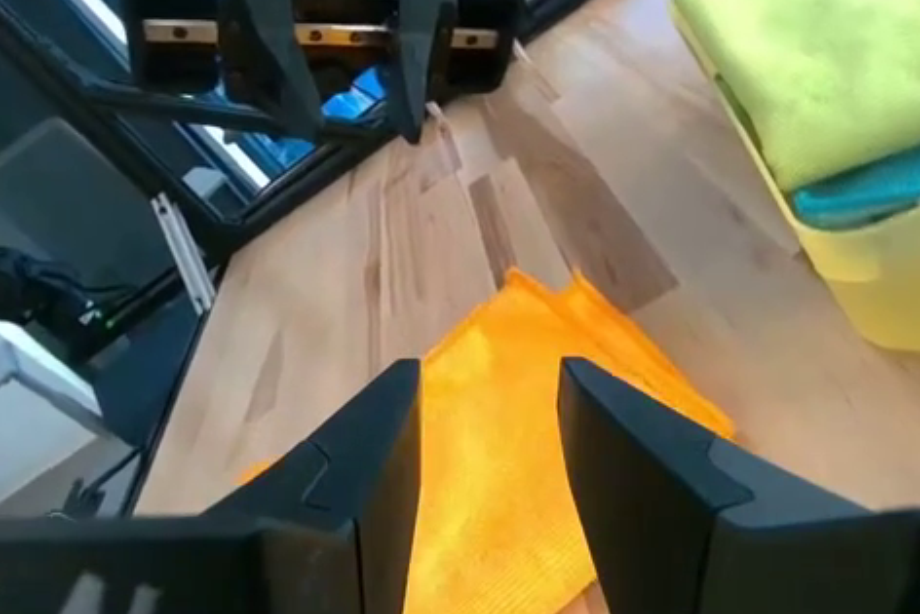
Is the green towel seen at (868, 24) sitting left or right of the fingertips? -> Right.
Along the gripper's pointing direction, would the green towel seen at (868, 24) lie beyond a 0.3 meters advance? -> No.
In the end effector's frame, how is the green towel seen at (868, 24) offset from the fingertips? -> 0.153 meters right, 0.062 meters up, 0.161 meters forward.
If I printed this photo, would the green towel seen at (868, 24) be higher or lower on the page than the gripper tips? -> Higher.
